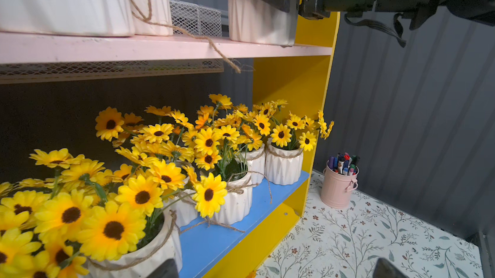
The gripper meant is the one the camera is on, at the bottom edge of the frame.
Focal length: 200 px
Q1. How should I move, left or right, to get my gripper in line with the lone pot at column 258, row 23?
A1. left

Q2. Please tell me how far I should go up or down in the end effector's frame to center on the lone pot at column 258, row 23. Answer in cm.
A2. 11.1 centimetres up

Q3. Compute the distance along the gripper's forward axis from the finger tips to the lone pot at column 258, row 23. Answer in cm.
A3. 20.9 centimetres

